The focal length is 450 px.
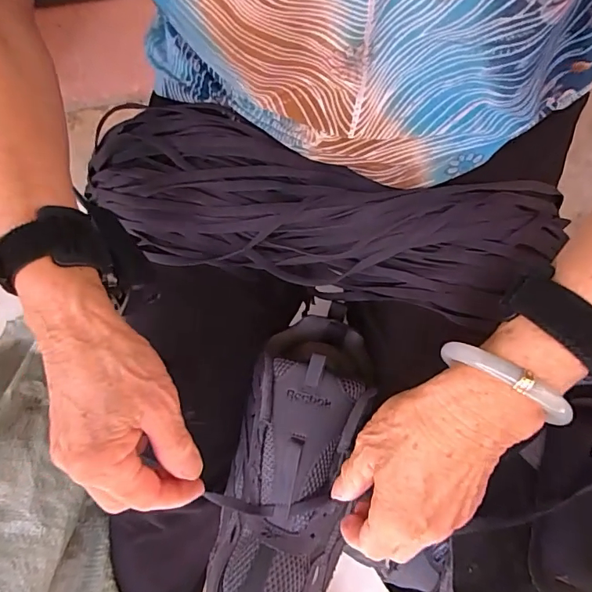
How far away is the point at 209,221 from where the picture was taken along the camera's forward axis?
1.104ft

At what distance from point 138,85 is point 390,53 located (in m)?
0.633

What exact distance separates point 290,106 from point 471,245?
0.512 feet

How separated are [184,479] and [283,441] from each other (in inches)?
3.20

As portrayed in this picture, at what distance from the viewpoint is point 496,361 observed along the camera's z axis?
209mm

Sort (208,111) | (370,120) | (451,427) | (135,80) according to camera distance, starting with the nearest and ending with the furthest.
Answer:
(451,427) → (370,120) → (208,111) → (135,80)

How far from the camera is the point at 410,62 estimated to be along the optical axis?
26.8 centimetres

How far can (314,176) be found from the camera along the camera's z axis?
341 mm

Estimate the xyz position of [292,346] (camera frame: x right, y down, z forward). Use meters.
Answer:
(-0.003, 0.046, 0.409)

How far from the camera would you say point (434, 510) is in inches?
9.15

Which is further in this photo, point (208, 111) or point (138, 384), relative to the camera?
point (208, 111)

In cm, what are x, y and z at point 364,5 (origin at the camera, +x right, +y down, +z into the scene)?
(3.5, -14.7, 22.6)

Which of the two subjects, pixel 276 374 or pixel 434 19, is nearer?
pixel 434 19

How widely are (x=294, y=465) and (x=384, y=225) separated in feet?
0.605

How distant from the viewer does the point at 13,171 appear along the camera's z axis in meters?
0.233

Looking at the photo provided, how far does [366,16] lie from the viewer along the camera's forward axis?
0.234 meters

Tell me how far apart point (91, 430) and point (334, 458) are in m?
0.179

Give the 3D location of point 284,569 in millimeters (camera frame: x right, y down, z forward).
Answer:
(-8, 191, 313)

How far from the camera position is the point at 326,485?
0.328 meters

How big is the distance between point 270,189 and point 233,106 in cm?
6.8

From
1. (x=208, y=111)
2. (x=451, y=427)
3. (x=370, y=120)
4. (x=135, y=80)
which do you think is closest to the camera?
(x=451, y=427)

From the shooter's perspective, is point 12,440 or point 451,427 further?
point 12,440

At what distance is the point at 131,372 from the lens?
0.234 meters
